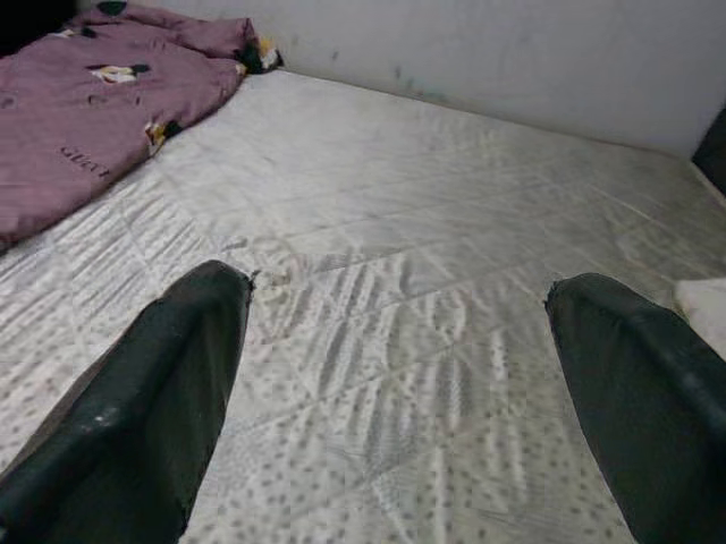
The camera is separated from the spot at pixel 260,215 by 29.6 inches.
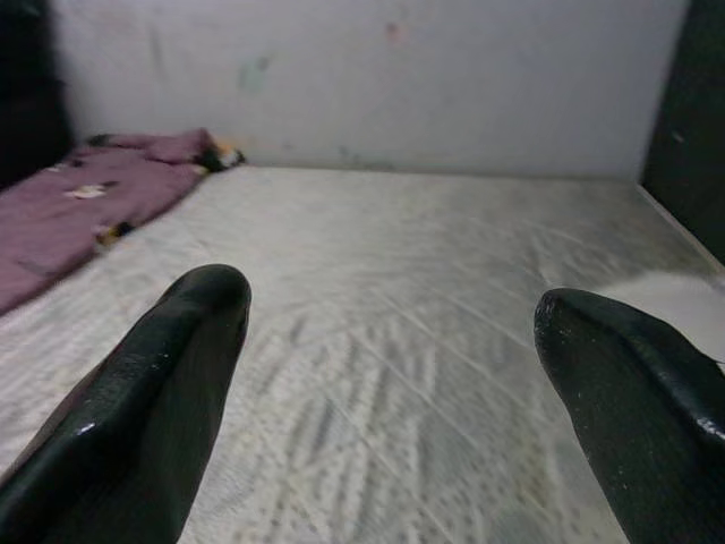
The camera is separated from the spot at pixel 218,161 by 55.9 inches.
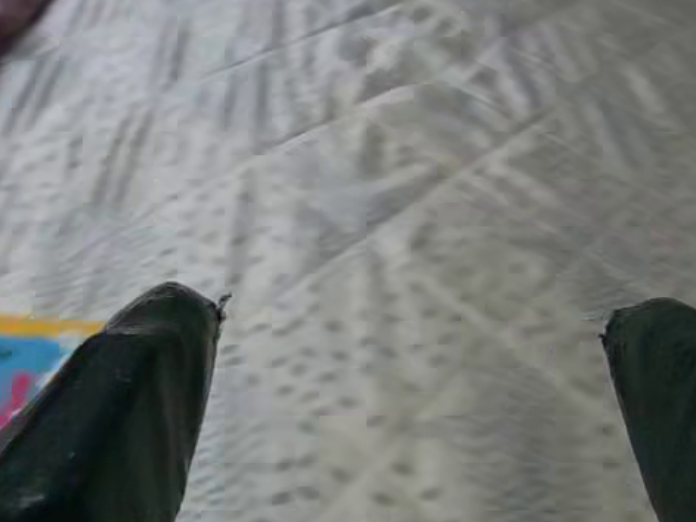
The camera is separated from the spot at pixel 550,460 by 10.9 inches.
